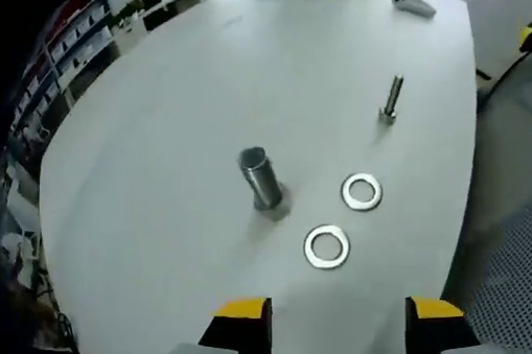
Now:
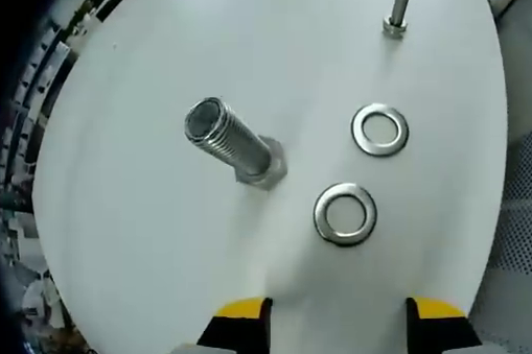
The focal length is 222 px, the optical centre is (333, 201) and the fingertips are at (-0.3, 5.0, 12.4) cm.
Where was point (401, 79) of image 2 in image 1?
[385, 157]
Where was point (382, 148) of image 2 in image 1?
[361, 205]
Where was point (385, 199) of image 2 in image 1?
[358, 241]
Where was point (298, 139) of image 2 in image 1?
[302, 189]
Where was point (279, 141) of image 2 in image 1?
[288, 188]
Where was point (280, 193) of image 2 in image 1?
[283, 224]
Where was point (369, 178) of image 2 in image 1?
[348, 224]
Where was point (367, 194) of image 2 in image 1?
[345, 236]
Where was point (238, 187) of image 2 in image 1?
[252, 212]
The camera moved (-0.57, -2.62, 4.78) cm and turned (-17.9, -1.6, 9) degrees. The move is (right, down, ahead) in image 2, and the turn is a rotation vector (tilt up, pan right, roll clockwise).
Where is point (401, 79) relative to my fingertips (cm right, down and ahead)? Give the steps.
Same point in image 1: (385, 157)
Lens distortion: too large to triangulate
Estimated depth ≈ 13.8 cm
Right of the camera ≈ 4.9 cm
Down from the camera ≈ -8.8 cm
Offset = (right, down, depth) - fingertips = (4.9, -8.8, 13.8) - (-0.3, 5.0, 12.4) = (5.2, -13.8, 1.4) cm
Between the fingers? no
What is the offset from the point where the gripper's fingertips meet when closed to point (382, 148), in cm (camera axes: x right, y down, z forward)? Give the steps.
Same point in image 1: (361, 205)
Lens distortion: small
With the camera's turn undone = (361, 205) rotated by (17.9, 1.6, -9) degrees = (363, 129)
Parallax in x = 363 - 382 = -19 px
Pixels from centre = 363 - 333 = 30 px
Depth = (focal length * move right - pixels from centre * move ahead) / parallax = (222 * (-0.57) - 30 * 4.78) / (-19) = (-126.54 - 143.4) / (-19) = -269.94 / (-19) = 14.2 cm
Right of the camera = (x - centre x) * depth / focal length = (382 - 333) * 14.2 / 222 = 3.1 cm
Down from the camera = (y - centre y) * depth / focal length = (148 - 201) * 14.2 / 222 = -3.4 cm
Offset = (right, down, depth) - fingertips = (3.1, -3.4, 14.2) - (-0.3, 5.0, 12.4) = (3.4, -8.4, 1.8) cm
Between the fingers? no
